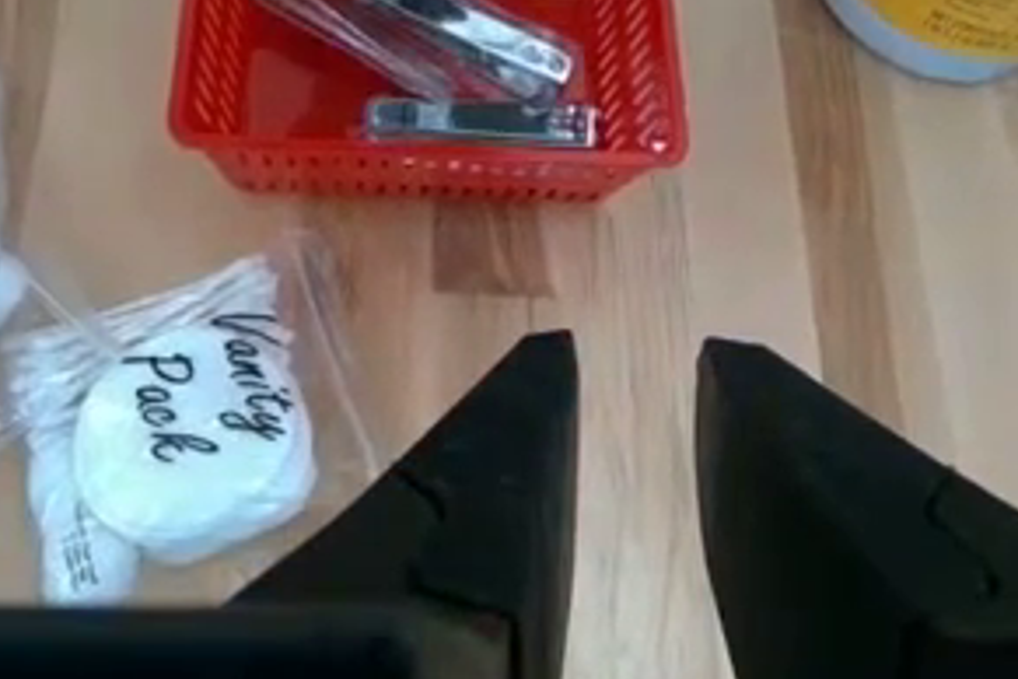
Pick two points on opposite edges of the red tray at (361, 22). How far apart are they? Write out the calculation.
Physical size ≈ 15.2 cm
Edge pixels: (183, 10), (675, 45)
Size in pixels = √((675 − 183)² + (45 − 10)²) = 493 px
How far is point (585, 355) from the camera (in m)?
0.372
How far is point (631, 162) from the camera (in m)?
0.338
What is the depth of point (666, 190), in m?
0.403
